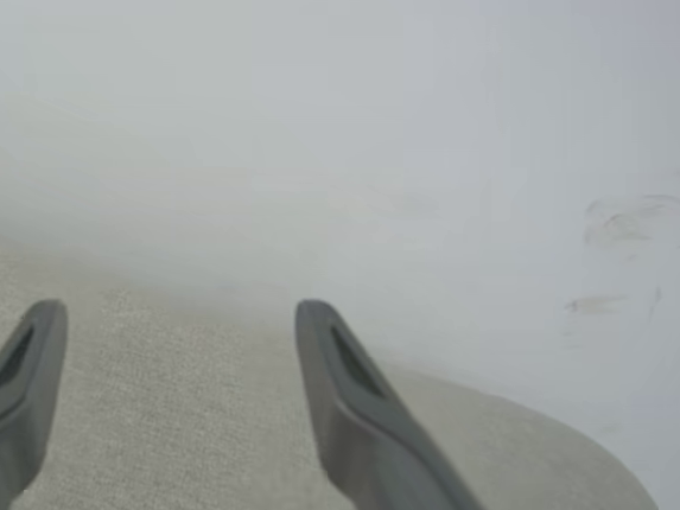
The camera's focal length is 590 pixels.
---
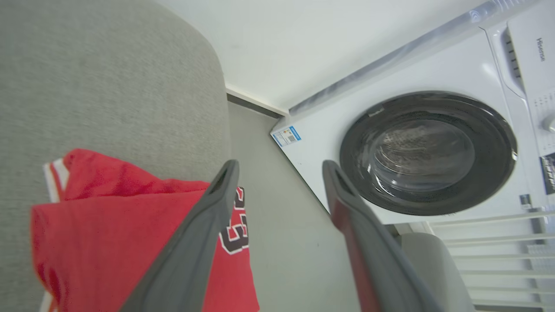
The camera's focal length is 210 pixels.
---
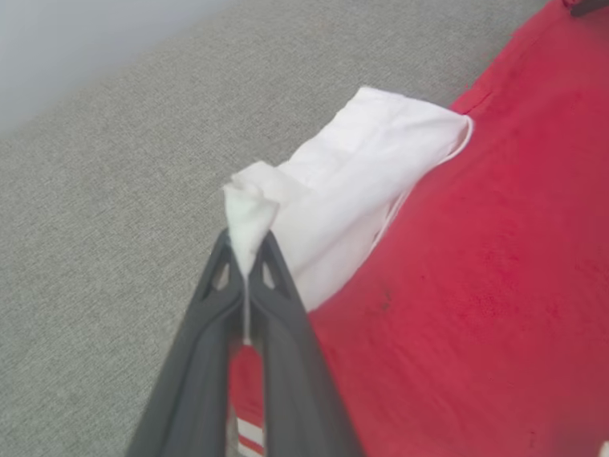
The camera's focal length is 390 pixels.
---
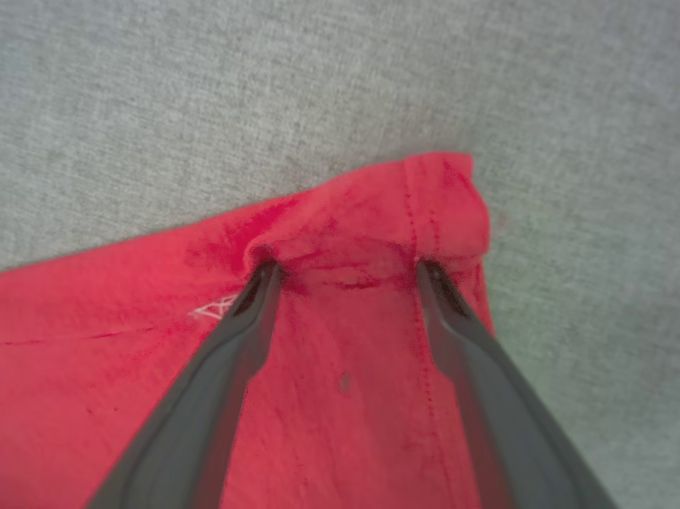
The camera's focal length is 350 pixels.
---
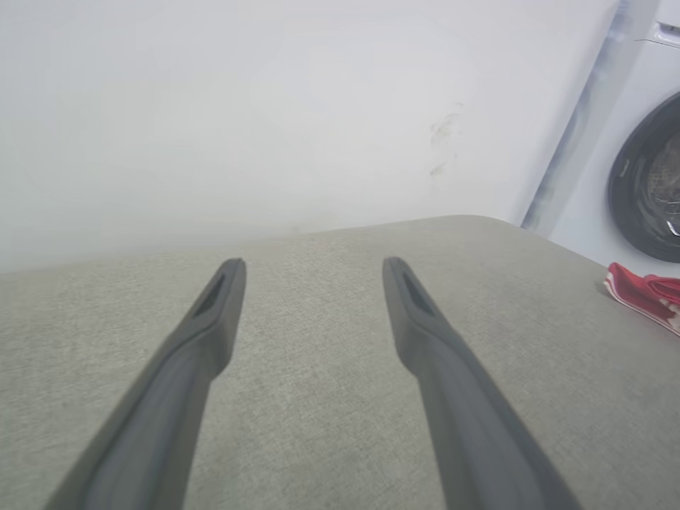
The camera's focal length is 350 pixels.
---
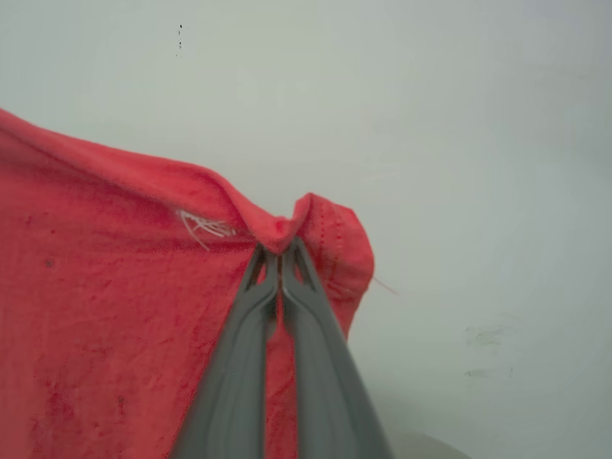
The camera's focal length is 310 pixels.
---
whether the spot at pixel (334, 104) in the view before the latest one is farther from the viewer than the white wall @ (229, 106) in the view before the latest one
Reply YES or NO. YES.
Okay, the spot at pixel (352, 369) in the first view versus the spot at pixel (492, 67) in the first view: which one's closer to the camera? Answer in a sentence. It's the spot at pixel (352, 369) in the first view.
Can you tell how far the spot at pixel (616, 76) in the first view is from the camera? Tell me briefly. 55.8 centimeters or so.
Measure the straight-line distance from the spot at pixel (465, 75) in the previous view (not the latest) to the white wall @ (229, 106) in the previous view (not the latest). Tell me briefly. roughly 48.8 centimeters
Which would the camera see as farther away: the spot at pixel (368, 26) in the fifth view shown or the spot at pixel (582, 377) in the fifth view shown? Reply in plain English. Looks like the spot at pixel (368, 26) in the fifth view shown.
